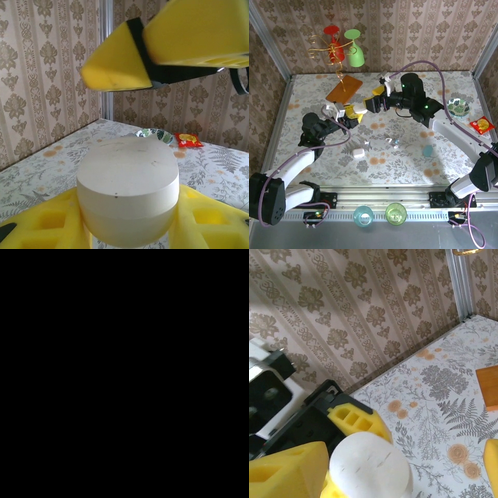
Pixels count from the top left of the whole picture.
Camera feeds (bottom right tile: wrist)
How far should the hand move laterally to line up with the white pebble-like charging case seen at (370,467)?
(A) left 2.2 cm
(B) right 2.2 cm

A

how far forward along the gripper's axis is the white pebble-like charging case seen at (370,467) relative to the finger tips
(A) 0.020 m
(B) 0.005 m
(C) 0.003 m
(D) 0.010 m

A

